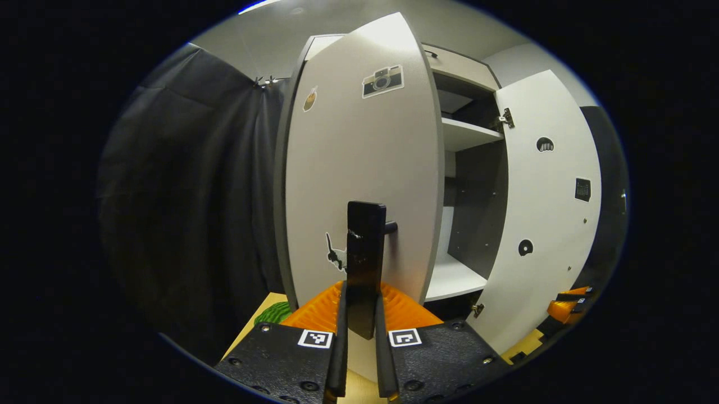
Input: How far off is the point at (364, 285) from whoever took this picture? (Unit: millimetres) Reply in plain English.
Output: The distance from the camera to the point at (364, 285) is 97 mm.
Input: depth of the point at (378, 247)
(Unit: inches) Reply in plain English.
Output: Relative to the camera, the point at (378, 247) sits at a depth of 3.7 in.
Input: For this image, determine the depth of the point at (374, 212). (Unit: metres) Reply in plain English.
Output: In camera coordinates, the point at (374, 212) has a depth of 0.096 m.
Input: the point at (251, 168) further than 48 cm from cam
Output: no
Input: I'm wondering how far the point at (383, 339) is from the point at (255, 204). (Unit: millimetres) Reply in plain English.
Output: The direct distance between the point at (255, 204) and the point at (383, 339) works out to 417 mm.
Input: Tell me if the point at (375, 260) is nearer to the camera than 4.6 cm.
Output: no
